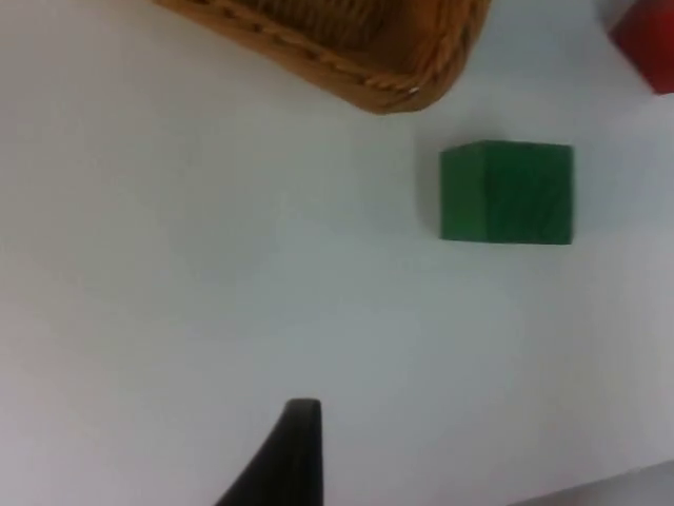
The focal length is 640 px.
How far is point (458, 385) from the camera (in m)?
0.35
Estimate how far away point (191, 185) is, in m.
0.31
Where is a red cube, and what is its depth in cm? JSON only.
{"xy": [648, 36], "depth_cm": 35.0}
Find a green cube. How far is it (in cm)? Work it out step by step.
Pixel: (508, 192)
Edges: (439, 190), (573, 193)
Span in pixels = √((573 - 439)² + (193 - 190)²) = 134 px
Physical span ≈ 6.7 cm
Depth = focal length × physical span / span in pixels = 640 × 6.7 / 134 = 32.0 cm
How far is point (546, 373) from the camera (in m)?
0.37
